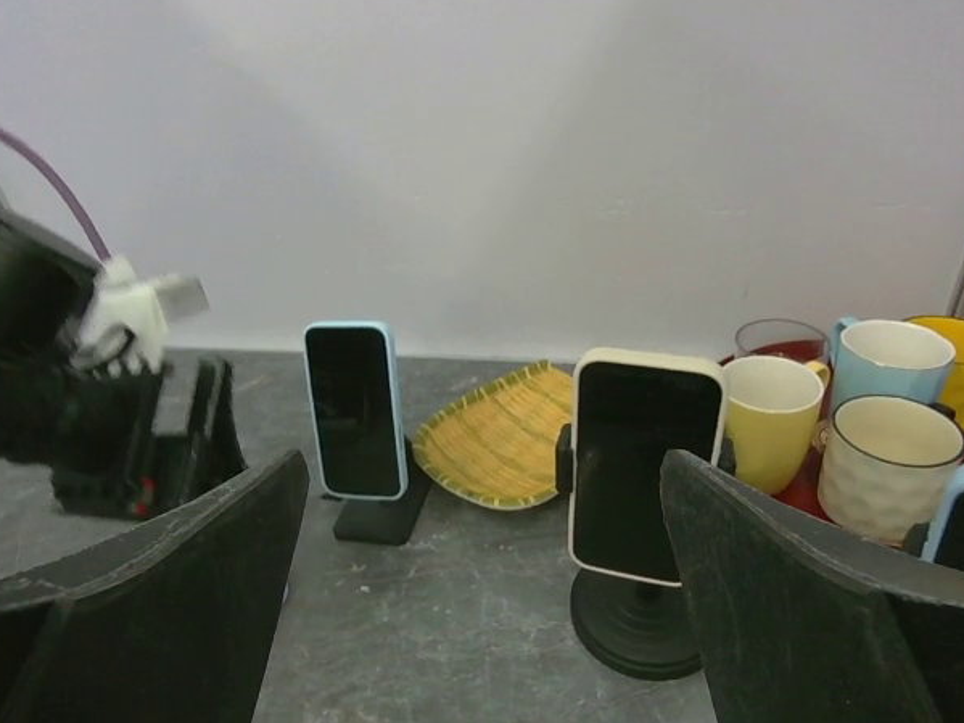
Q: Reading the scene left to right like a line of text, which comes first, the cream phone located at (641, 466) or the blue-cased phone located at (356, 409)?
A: the blue-cased phone
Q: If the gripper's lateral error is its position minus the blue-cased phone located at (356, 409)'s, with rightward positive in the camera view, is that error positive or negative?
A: positive
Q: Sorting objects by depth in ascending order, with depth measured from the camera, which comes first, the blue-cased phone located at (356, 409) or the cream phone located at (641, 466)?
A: the cream phone
